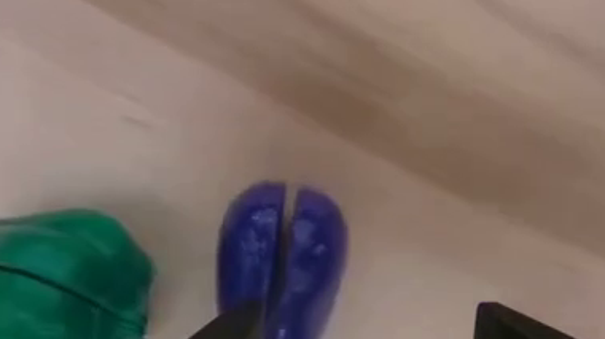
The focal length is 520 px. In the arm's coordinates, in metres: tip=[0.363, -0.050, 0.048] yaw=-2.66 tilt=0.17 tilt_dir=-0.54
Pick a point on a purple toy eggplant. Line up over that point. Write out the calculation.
Purple toy eggplant: at (279, 268)
Going straight down, the gripper lands at: (365, 263)
Gap right in the image ~ -0.021 m
Gap up in the image ~ 0.008 m
Image right, in the arm's axes = (cos(yaw), sin(yaw)) = (cos(-2.66), sin(-2.66)) = (-0.886, -0.463)
Image up, in the arm's axes = (-sin(yaw), cos(yaw)) = (0.463, -0.886)
Move = gap right * image right + gap up * image up = -0.021 * (-0.886, -0.463) + 0.008 * (0.463, -0.886) = (0.022, 0.003) m
Target = tip + move = (0.363, -0.050) + (0.022, 0.003) = (0.385, -0.047) m
Distance to move = sqrt(0.022**2 + 0.003**2) = 0.022 m
Lined up already (within 0.02 m)? 0.022 >= 0.02, so no
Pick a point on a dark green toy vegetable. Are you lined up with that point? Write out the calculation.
Dark green toy vegetable: at (42, 292)
Going straight down, the gripper lands at: (365, 263)
Gap right in the image ~ -0.072 m
Gap up in the image ~ 0.004 m
Image right, in the arm's axes = (cos(yaw), sin(yaw)) = (cos(-2.66), sin(-2.66)) = (-0.886, -0.463)
Image up, in the arm's axes = (-sin(yaw), cos(yaw)) = (0.463, -0.886)
Move = gap right * image right + gap up * image up = -0.072 * (-0.886, -0.463) + 0.004 * (0.463, -0.886) = (0.066, 0.030) m
Target = tip + move = (0.363, -0.050) + (0.066, 0.030) = (0.429, -0.020) m
Distance to move = sqrt(0.066**2 + 0.030**2) = 0.072 m
Lined up (within 0.02 m)? 0.072 >= 0.02, so no
